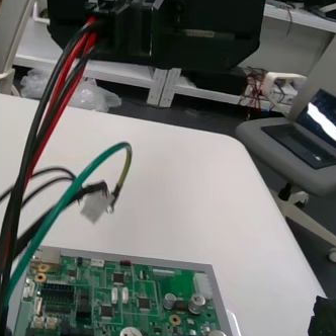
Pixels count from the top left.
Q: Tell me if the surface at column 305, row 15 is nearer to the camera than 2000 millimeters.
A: No.
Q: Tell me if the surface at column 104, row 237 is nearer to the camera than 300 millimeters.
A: No.
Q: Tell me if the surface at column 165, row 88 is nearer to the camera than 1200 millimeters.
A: No.
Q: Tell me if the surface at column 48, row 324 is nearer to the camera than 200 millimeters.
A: No.
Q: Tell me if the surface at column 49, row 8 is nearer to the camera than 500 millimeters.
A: Yes.
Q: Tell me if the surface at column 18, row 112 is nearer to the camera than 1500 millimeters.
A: Yes.
